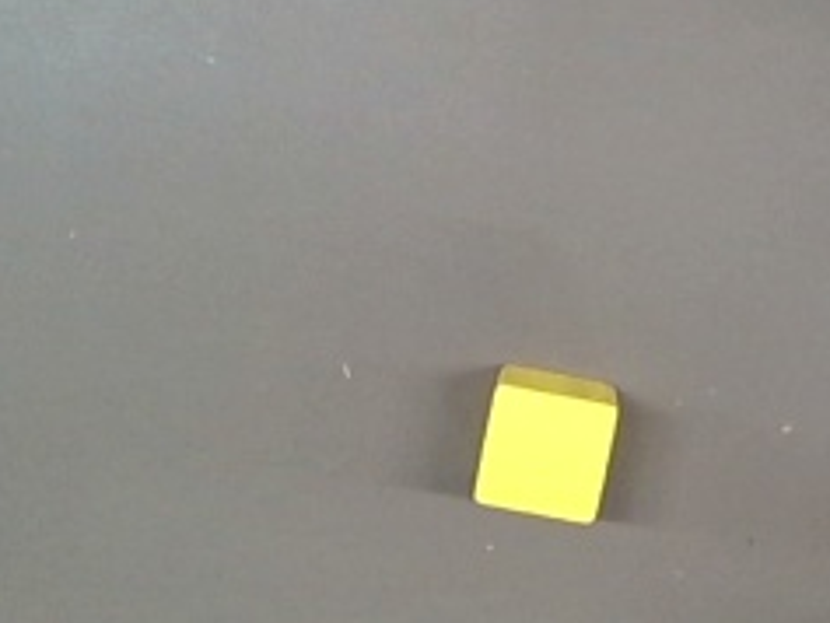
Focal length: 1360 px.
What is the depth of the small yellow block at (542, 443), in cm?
54.4
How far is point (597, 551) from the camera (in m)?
0.594
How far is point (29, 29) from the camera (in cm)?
56.8
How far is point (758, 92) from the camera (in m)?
0.577
